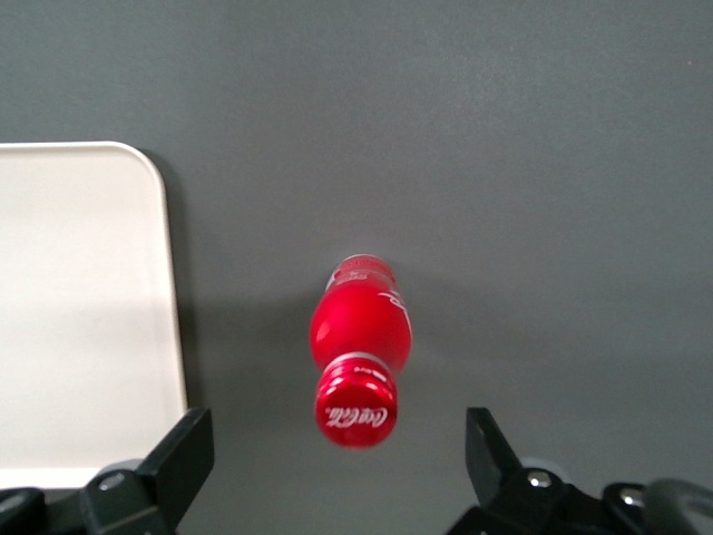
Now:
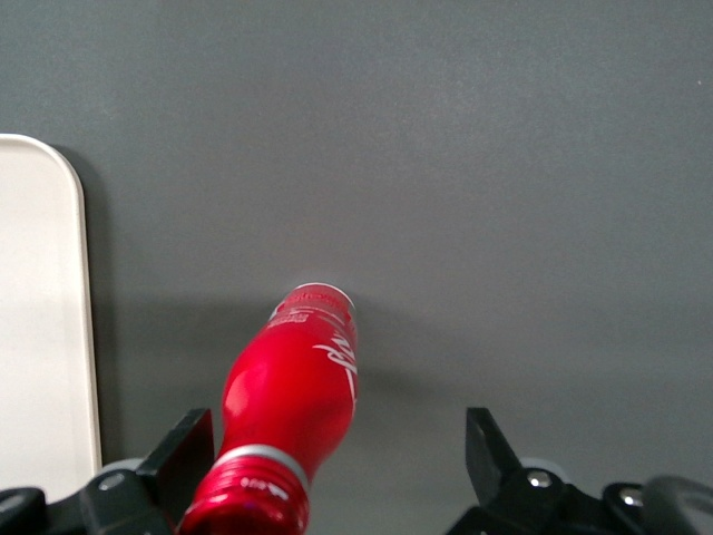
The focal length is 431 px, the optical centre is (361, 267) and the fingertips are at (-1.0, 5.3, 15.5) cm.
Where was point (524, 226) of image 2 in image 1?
[539, 197]
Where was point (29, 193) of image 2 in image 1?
[121, 191]
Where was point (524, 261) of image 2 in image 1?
[540, 227]
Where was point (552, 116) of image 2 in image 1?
[559, 100]
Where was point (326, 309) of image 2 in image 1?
[380, 271]
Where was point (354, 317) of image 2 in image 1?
[397, 282]
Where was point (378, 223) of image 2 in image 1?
[413, 200]
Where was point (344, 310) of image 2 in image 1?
[392, 274]
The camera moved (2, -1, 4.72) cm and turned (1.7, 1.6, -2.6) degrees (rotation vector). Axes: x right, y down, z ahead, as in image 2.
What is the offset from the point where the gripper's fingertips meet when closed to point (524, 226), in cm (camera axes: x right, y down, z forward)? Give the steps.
In image 1: (539, 197)
Lens distortion: small
Corrected for the turn = (539, 197) rotated by (-1.7, -1.6, 2.6) degrees = (527, 218)
Shift in y = 218 - 226 = -8 px, too small to triangulate
Estimated depth ~ 26.8 cm
Right of the camera = (x - centre x) * depth / focal length = (524 - 361) * 26.8 / 431 = 10.1 cm
Down from the camera = (y - centre y) * depth / focal length = (226 - 267) * 26.8 / 431 = -2.5 cm
From the fingertips = (right, down, depth) - fingertips = (10.1, -2.5, 26.8) - (-1.0, 5.3, 15.5) = (11.1, -7.8, 11.3) cm
Would closing now pinch that exact spot? no
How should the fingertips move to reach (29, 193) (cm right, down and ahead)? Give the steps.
In image 1: (121, 191)
Lens distortion: small
Corrected for the turn = (121, 191) rotated by (-1.7, -1.6, 2.6) degrees = (110, 192)
Shift in x = 110 - 29 = 81 px
Pixels from centre = 110 - 361 = -251 px
Depth = (focal length * move right - pixels from centre * move ahead) / shift = (431 * 2 - (-251) * 4.72) / 81 = (862 - (-1184.72)) / 81 = 2046.72 / 81 = 25.3 cm
Right of the camera ~ -19.8 cm
Down from the camera ~ -4.4 cm
From the fingertips = (right, down, depth) - fingertips = (-19.8, -4.4, 25.3) - (-1.0, 5.3, 15.5) = (-18.8, -9.7, 9.8) cm
Would closing now pinch that exact spot? no
